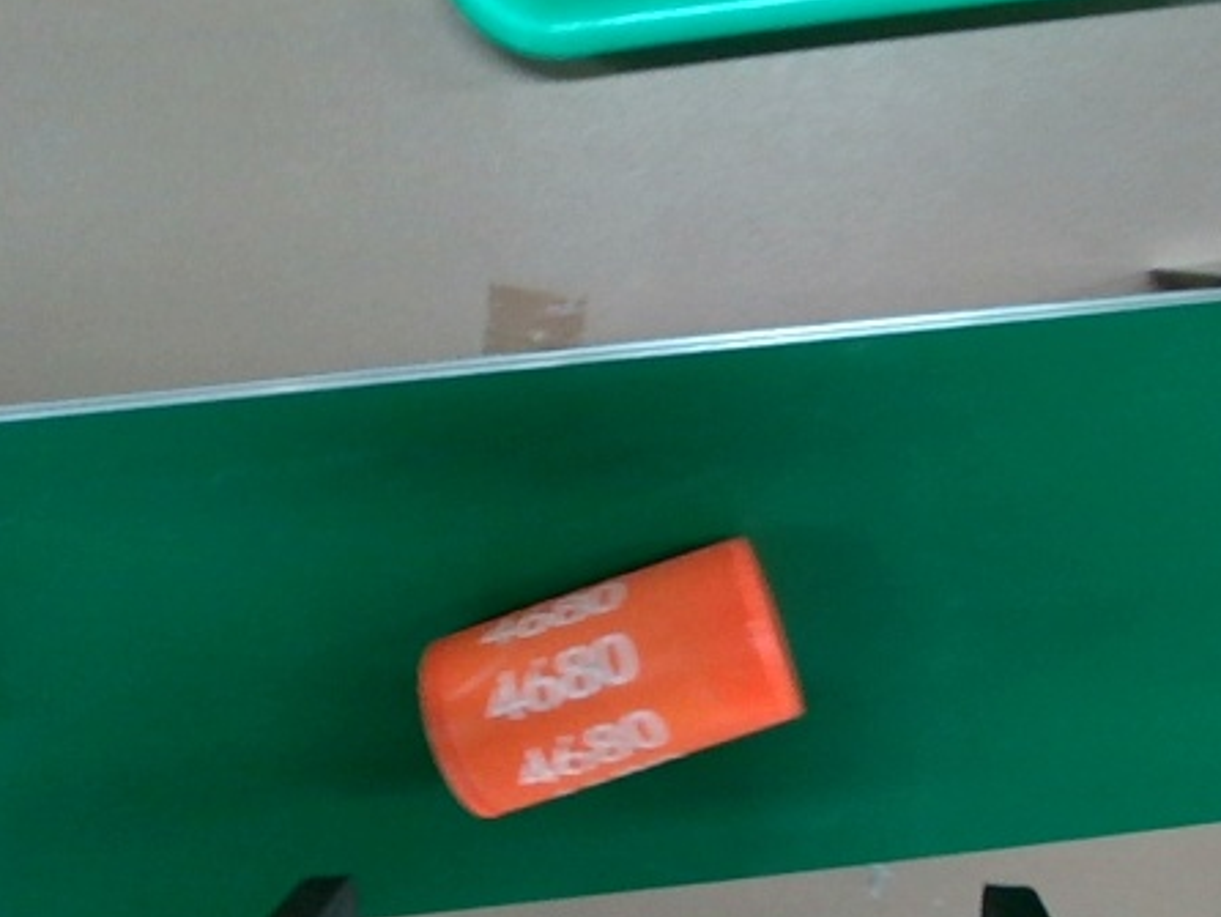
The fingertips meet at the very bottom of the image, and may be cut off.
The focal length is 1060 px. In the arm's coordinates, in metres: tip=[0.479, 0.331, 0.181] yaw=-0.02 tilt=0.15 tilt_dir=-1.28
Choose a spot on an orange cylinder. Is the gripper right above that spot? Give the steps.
Orange cylinder: at (611, 680)
Going straight down, the gripper lands at: (681, 704)
Gap right in the image ≈ -0.016 m
Gap up in the image ≈ 0.006 m
Image right, in the arm's axes = (cos(yaw), sin(yaw)) = (cos(-0.02), sin(-0.02)) = (1.000, -0.020)
Image up, in the arm's axes = (-sin(yaw), cos(yaw)) = (0.020, 1.000)
Move = gap right × image right + gap up × image up = -0.016 × (1.000, -0.020) + 0.006 × (0.020, 1.000) = (-0.016, 0.006) m
Target = tip + move = (0.479, 0.331) + (-0.016, 0.006) = (0.463, 0.337) m
Length of the move = √((-0.016)² + 0.006²) = 0.017 m
Lined up (within 0.02 m)? 0.017 < 0.02, so yes
